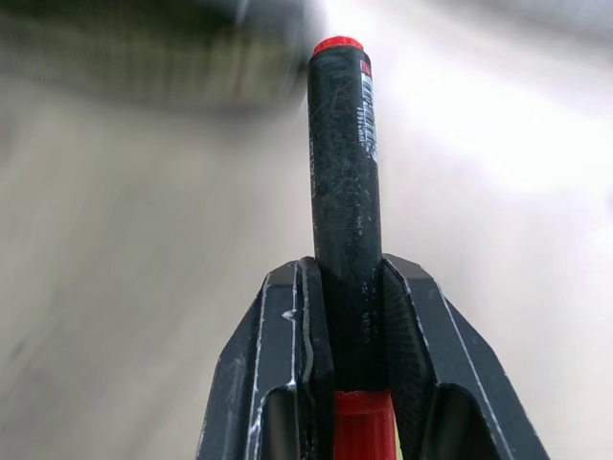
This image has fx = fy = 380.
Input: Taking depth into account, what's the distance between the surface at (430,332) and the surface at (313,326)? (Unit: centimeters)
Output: about 2.0 centimeters
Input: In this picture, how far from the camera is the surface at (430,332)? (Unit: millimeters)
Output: about 63 millimeters
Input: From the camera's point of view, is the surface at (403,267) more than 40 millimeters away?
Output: yes
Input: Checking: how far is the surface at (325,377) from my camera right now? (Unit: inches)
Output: about 2.4 inches
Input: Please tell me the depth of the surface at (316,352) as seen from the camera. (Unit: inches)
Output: about 2.5 inches
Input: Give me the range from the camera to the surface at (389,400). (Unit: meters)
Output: about 0.079 meters
